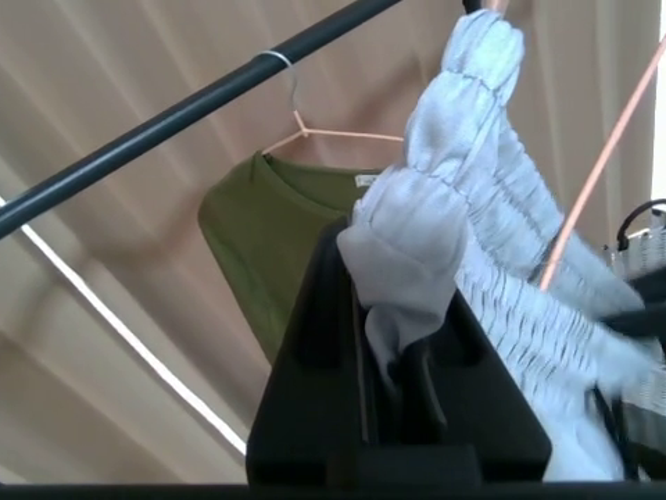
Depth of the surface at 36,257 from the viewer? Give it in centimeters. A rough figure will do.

approximately 48 cm

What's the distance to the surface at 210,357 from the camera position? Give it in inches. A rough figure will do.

approximately 26 in

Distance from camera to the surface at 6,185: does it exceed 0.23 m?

yep

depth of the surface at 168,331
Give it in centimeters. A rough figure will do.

approximately 61 cm

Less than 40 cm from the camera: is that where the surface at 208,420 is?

nope

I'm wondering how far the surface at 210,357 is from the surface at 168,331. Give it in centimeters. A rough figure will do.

approximately 8 cm

